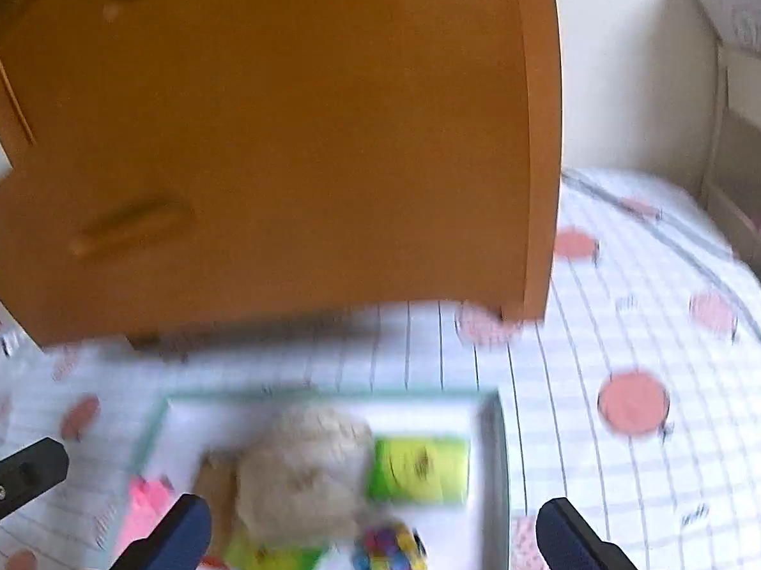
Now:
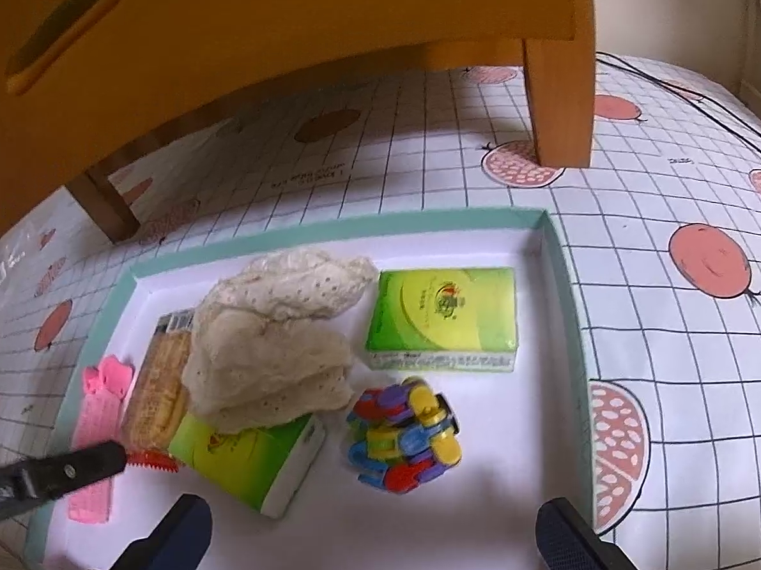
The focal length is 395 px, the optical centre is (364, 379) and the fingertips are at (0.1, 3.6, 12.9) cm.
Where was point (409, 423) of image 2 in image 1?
[396, 553]
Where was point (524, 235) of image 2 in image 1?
[481, 404]
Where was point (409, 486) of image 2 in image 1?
out of view
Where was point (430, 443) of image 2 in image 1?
[408, 563]
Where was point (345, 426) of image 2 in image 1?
[353, 550]
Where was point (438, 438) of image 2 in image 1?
[413, 561]
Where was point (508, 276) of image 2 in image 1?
[465, 446]
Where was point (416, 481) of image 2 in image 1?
out of view
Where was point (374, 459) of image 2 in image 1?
out of view
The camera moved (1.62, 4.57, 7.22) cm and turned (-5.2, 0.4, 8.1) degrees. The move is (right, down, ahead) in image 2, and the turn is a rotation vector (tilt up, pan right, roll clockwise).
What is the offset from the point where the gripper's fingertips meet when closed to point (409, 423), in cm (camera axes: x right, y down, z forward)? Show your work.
Match in image 1: (396, 553)
Lens distortion: too large to triangulate
Depth by eye ~ 14.5 cm
Right of the camera = (x - centre x) * depth / focal length = (409 - 364) * 14.5 / 395 = 1.7 cm
Down from the camera = (y - centre y) * depth / focal length = (423 - 379) * 14.5 / 395 = 1.6 cm
Offset = (right, down, depth) - fingertips = (1.7, 1.6, 14.5) - (0.1, 3.6, 12.9) = (1.6, -2.0, 1.6) cm
Is that point where the fingertips would close? no
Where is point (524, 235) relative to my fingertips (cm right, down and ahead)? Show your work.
Match in image 1: (481, 404)
Lens distortion: too large to triangulate
Depth by eye ~ 18.1 cm
Right of the camera ~ 8.2 cm
Down from the camera ~ -7.4 cm
Offset = (right, down, depth) - fingertips = (8.2, -7.4, 18.1) - (0.1, 3.6, 12.9) = (8.1, -11.0, 5.2) cm
Is that point where the fingertips would close? no
